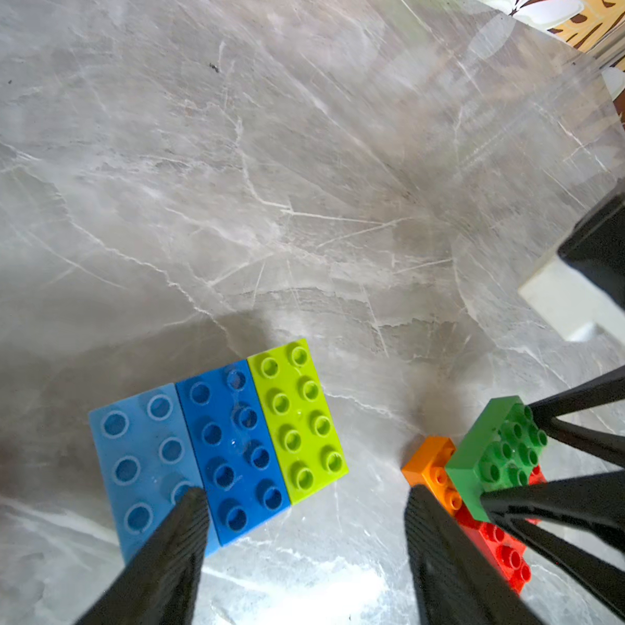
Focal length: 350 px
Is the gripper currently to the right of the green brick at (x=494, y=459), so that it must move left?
Nope
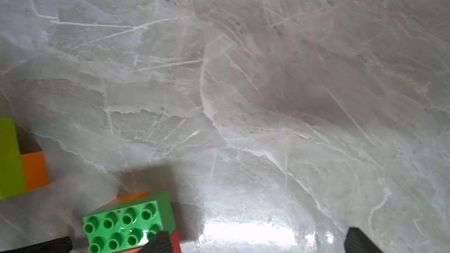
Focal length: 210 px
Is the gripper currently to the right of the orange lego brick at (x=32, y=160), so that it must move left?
Yep
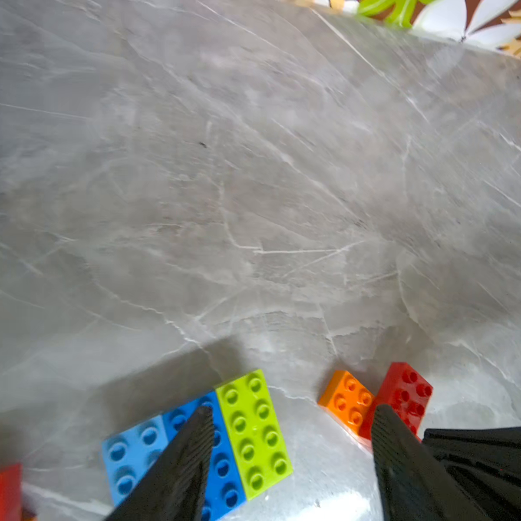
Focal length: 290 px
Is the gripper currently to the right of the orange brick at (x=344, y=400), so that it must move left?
Nope
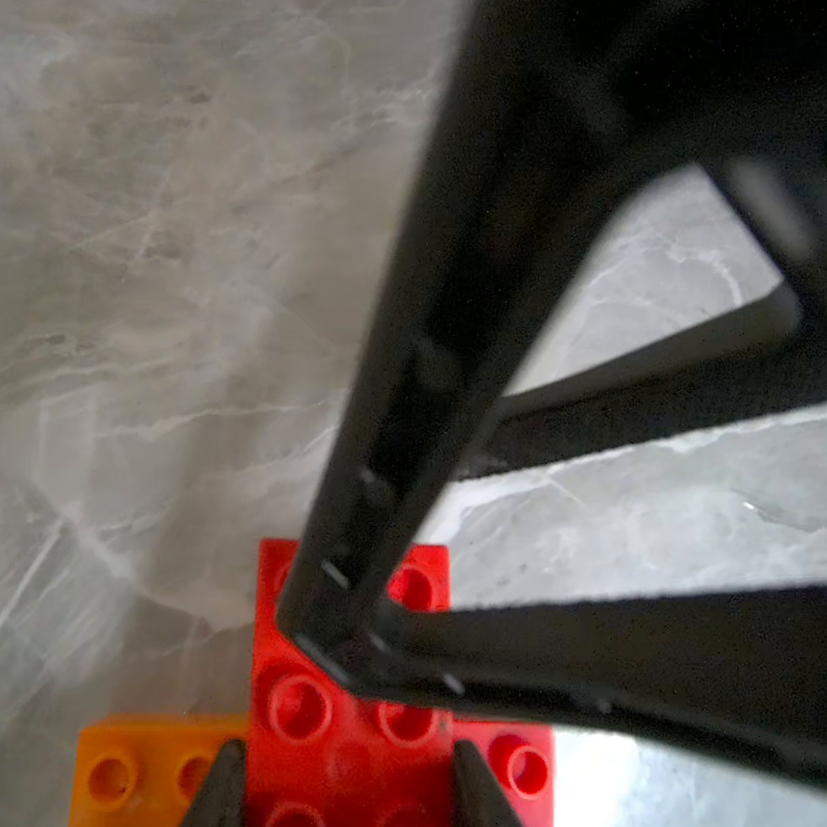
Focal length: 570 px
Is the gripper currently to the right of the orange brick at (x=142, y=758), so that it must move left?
Yep
